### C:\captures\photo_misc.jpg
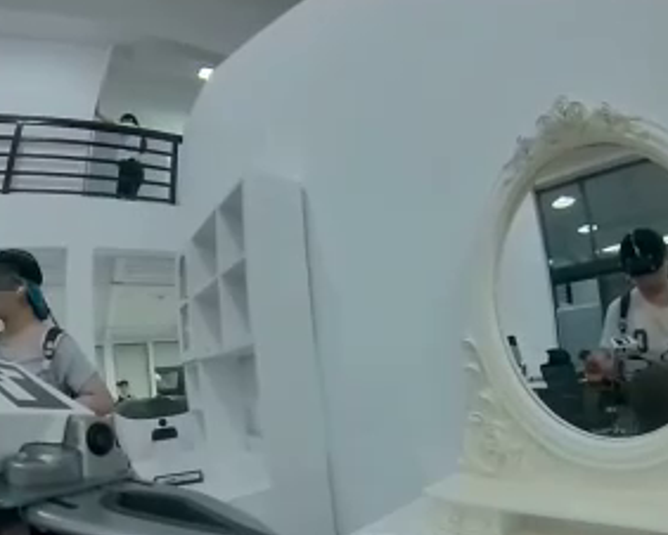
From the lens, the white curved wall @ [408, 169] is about three feet away.
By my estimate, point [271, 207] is five feet from the camera.
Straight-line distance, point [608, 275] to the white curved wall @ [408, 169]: two feet.
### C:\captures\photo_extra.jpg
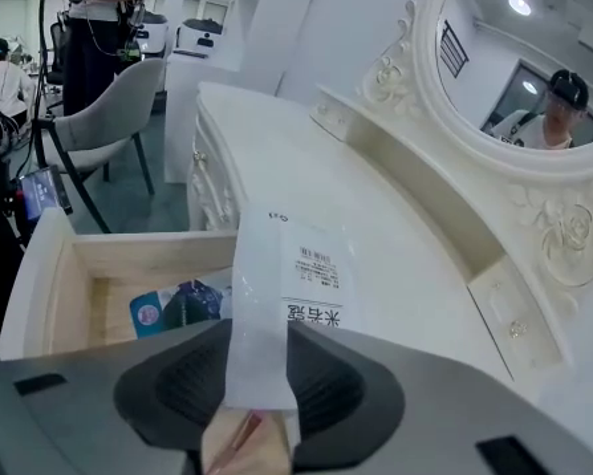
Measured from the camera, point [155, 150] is four feet away.
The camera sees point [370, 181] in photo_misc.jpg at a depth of four feet.
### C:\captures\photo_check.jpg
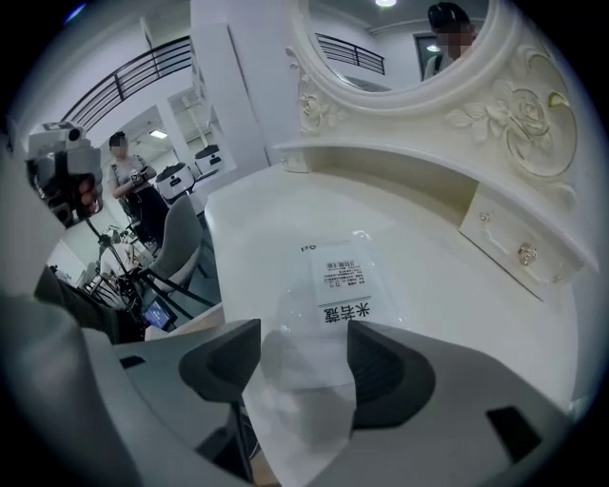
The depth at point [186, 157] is six feet.
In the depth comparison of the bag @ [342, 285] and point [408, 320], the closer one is point [408, 320].
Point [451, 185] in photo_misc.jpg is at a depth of three feet.
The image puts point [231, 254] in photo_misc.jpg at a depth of five feet.
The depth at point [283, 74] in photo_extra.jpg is three feet.
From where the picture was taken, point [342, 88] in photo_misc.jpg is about four feet away.
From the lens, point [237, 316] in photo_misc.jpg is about four feet away.
